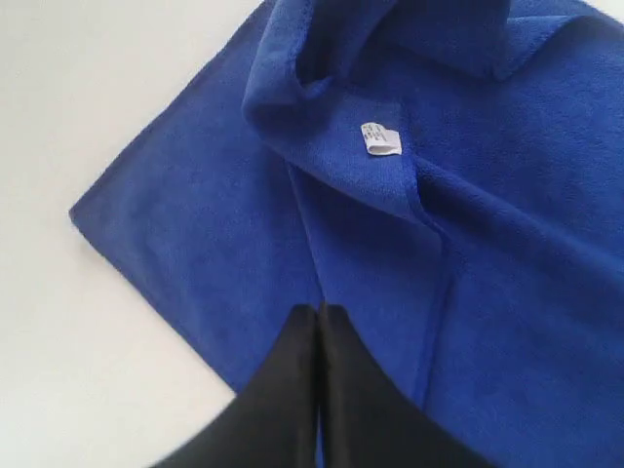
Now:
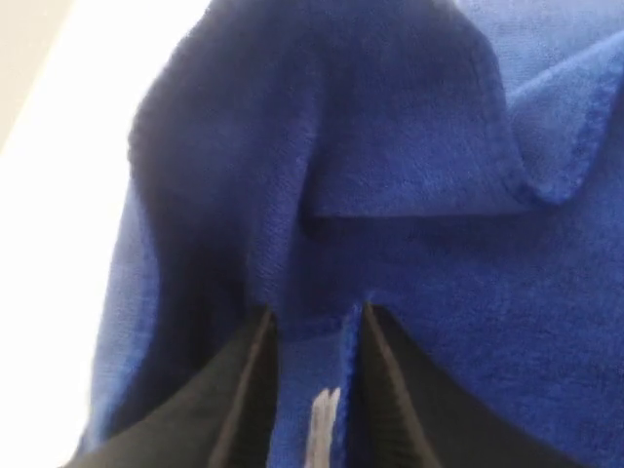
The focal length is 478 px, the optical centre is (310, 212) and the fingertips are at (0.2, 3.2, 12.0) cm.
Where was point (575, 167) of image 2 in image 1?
[512, 67]
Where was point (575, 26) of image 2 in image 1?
[542, 4]
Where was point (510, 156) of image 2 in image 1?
[493, 50]
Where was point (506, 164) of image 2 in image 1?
[490, 53]
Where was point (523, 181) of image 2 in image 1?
[492, 64]
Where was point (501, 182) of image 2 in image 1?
[484, 61]
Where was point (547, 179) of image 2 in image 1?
[499, 68]
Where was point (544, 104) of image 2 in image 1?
[514, 32]
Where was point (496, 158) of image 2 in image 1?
[487, 48]
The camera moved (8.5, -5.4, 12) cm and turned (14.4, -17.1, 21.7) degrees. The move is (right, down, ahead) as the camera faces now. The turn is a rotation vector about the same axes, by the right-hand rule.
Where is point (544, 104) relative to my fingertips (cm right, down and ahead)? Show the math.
In image 1: (514, 32)
Lens distortion: too large to triangulate
Depth by eye ≈ 13.9 cm
Right of the camera = (x - centre x) × depth / focal length = (544 - 310) × 13.9 / 478 = 6.8 cm
Down from the camera = (y - centre y) × depth / focal length = (104 - 212) × 13.9 / 478 = -3.1 cm
Offset = (right, down, depth) - fingertips = (6.8, -3.1, 13.9) - (0.2, 3.2, 12.0) = (6.6, -6.3, 1.9) cm
Between the fingers? no
